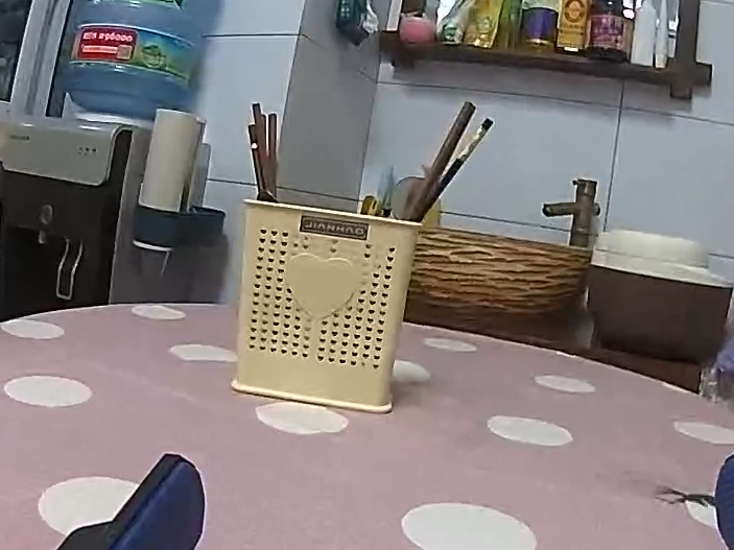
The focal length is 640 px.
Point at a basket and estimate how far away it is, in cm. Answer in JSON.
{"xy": [321, 300], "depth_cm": 49.7}
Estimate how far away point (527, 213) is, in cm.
146.2
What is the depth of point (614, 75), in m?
1.351
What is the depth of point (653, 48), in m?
1.301
